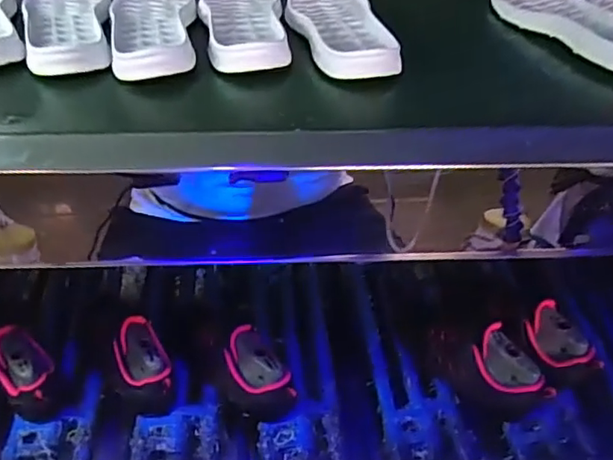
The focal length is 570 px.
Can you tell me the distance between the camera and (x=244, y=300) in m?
0.797

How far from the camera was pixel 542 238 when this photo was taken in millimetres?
1173

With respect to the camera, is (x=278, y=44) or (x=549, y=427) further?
(x=549, y=427)

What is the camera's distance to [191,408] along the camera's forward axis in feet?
2.147

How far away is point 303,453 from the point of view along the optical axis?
61.7 centimetres

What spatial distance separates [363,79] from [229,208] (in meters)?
0.537

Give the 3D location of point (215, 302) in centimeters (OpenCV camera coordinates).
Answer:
(-13.1, 10.3, 79.3)

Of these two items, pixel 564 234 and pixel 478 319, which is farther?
pixel 564 234

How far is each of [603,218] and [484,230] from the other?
0.188 meters

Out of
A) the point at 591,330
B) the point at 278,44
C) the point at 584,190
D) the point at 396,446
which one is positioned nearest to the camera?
the point at 278,44

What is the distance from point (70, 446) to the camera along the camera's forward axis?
601 mm

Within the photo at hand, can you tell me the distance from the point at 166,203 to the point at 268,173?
47.4cm

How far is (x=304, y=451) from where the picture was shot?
61.8 cm

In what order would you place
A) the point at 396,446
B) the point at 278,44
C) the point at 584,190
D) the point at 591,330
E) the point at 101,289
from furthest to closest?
the point at 584,190, the point at 591,330, the point at 101,289, the point at 396,446, the point at 278,44

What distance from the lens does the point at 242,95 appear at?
18.90 inches

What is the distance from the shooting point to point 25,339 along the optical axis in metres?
0.595

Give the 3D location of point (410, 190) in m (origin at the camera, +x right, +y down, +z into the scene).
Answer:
(0.188, -0.072, 1.075)

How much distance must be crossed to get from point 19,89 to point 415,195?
2.498 ft

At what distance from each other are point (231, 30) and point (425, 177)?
61.8 centimetres

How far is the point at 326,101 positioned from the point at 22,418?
0.496 m

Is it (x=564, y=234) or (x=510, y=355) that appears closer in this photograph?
(x=510, y=355)

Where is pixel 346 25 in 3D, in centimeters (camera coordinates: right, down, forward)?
(3.5, -18.4, 53.2)

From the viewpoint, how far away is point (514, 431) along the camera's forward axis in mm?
669
